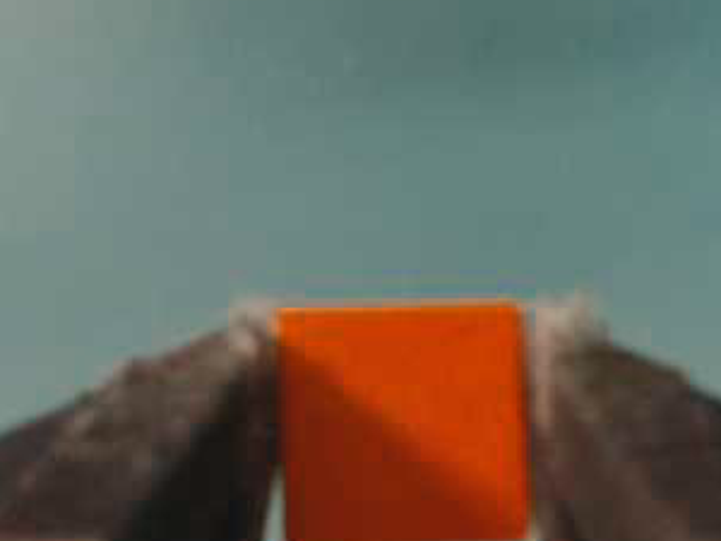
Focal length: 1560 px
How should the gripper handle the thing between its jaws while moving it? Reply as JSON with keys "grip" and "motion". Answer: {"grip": "keep steady, even pressure from both sides", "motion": "move slowly and keep it level"}
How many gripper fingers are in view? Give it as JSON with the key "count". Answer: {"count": 2}
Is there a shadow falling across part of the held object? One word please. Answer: Yes
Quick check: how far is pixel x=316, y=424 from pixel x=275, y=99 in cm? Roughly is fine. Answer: 17 centimeters
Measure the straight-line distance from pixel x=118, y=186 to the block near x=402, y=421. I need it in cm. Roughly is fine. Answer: 18 centimeters
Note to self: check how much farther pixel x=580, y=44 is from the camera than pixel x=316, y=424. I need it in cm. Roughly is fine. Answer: 16 centimeters
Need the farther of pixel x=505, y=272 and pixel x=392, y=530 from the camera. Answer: Pixel x=505, y=272
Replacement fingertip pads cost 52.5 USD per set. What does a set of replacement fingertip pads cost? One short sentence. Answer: A set costs 52.5 USD.
